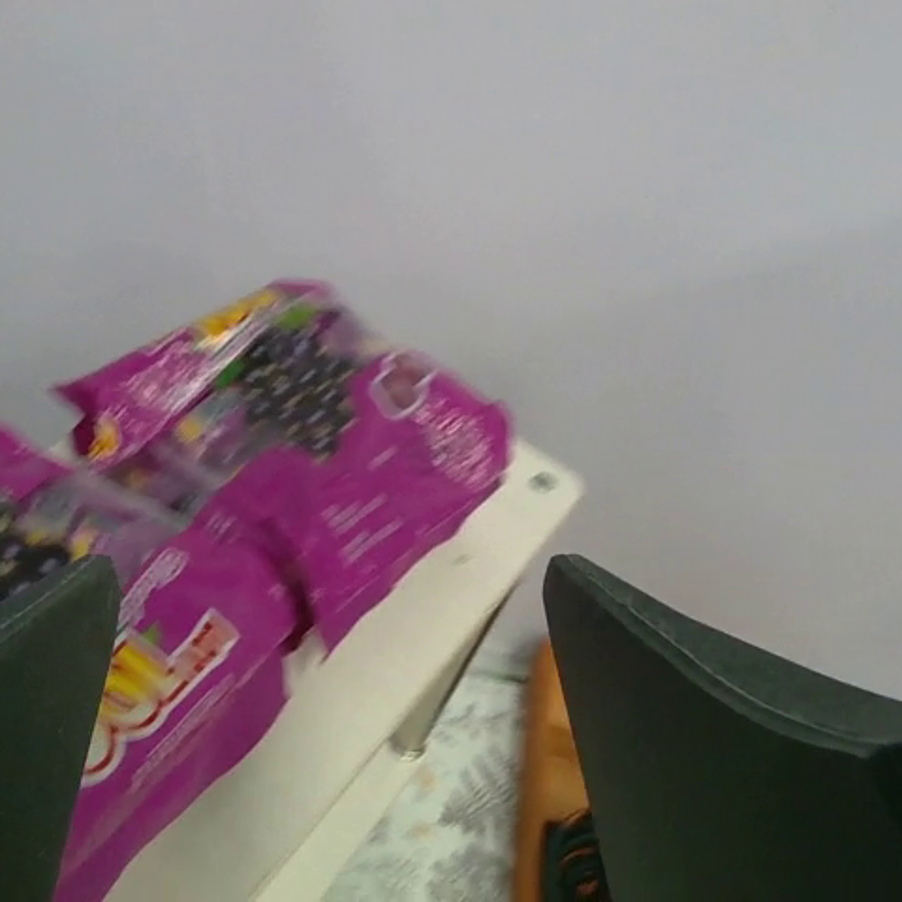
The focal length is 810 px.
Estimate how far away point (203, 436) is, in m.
0.335
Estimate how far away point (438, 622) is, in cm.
34.2
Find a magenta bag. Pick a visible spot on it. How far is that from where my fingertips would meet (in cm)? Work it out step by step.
Where the fingertips would meet: at (335, 562), depth ≈ 14.9 cm
Magenta bag: at (280, 423), depth ≈ 32.7 cm
Ahead = object depth - fingertip depth = 32.7 - 14.9 = 17.8 cm
Right of the fingertips ≈ -2.5 cm
Down from the fingertips ≈ -3.3 cm
Total distance = sqrt(ahead^2 + right^2 + down^2) = sqrt(17.8^2 + (-2.5)^2 + (-3.3)^2) = 18.3 cm
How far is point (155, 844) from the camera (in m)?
0.256
